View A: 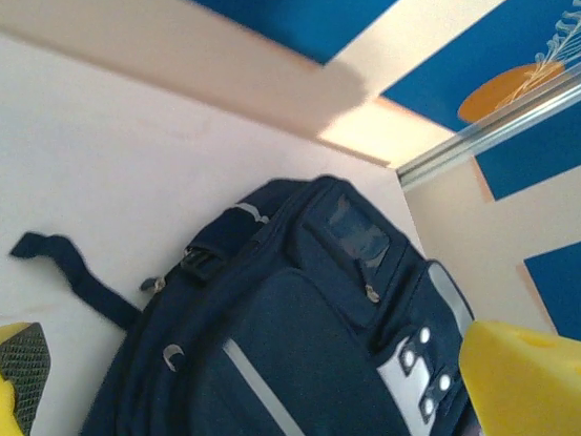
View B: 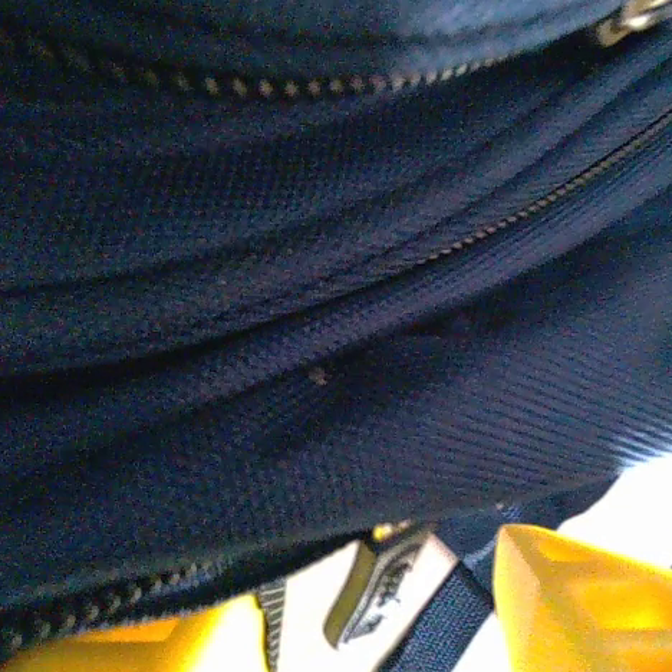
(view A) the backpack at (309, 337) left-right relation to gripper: right
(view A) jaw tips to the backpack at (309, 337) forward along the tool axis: 7 inches
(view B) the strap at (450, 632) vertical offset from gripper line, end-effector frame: 3 inches down
